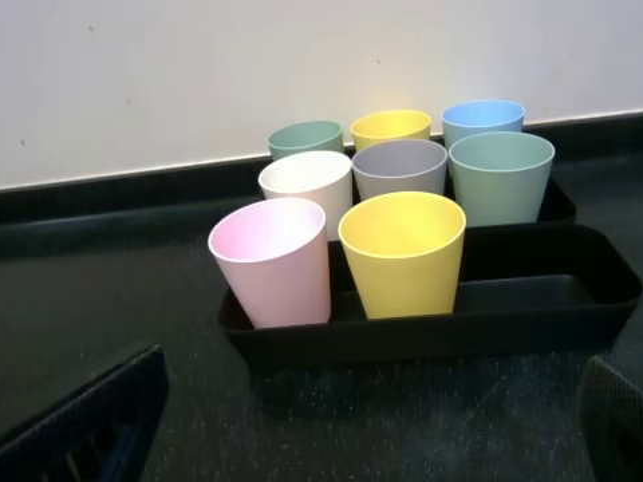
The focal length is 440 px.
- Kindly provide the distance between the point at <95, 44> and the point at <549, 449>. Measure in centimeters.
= 51.8
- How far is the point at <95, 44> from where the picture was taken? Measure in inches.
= 17.8
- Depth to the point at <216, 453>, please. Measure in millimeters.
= 254
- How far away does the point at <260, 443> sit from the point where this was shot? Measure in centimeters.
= 25.4
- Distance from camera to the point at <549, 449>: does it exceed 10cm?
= yes
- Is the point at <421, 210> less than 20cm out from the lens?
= no
